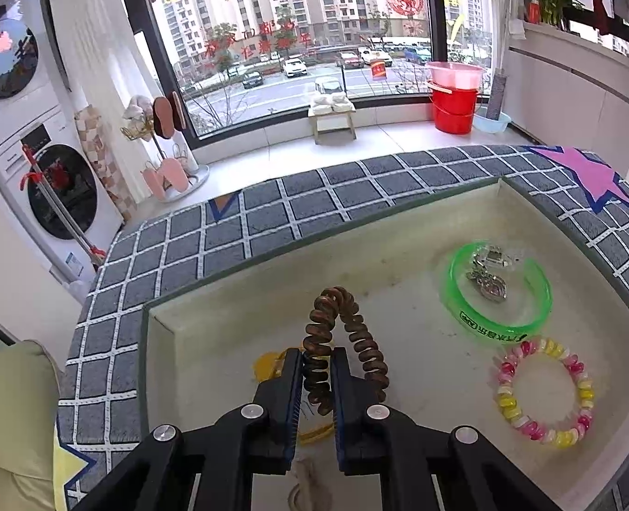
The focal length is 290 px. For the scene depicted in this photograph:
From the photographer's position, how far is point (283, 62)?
1.484m

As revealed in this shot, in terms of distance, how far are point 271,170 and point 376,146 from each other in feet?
1.965

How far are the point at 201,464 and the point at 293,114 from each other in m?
1.870

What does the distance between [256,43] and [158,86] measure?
638 millimetres

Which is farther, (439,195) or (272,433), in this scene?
(439,195)

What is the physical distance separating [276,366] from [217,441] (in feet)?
0.269

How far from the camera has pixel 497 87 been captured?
1399 mm

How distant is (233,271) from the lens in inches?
6.72

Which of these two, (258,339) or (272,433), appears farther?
(258,339)

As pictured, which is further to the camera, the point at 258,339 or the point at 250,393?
the point at 258,339

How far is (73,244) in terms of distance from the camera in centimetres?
99.1

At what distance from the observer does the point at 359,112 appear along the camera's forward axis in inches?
65.98

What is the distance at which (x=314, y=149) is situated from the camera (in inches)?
63.28

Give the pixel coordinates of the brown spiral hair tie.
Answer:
(343, 337)

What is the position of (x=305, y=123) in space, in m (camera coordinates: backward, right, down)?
(-1.699, -0.057, -0.849)

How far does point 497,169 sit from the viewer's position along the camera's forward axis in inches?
10.37

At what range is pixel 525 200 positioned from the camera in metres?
0.176

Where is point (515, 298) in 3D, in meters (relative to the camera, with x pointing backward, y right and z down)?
(-0.150, 0.130, 0.025)

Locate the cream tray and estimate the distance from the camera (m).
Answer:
[204, 319], 0.174 m
